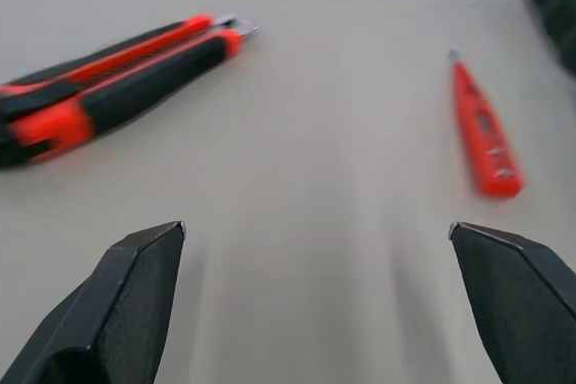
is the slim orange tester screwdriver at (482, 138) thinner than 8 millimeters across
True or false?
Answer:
false
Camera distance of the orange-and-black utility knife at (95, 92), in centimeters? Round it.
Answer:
About 16 centimeters.
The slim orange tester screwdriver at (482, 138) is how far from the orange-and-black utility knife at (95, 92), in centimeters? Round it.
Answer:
~16 centimeters
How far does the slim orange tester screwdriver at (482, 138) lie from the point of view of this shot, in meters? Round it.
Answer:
About 0.18 meters.
